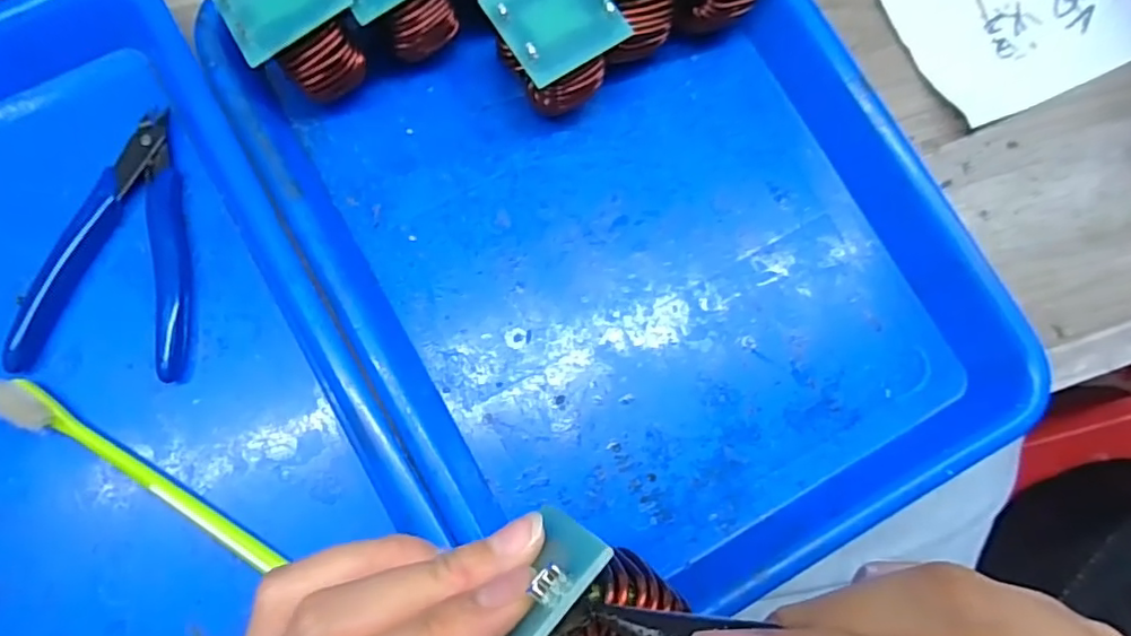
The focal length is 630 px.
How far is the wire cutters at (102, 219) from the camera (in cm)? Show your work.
Opposite edges: (162, 110), (162, 382)
True span: about 11.7 cm
Apparent span = 382 - 110 = 272 px
Distance from the camera = focal length * true span / apparent span = 630 * 11.7 / 272 = 27.1 cm
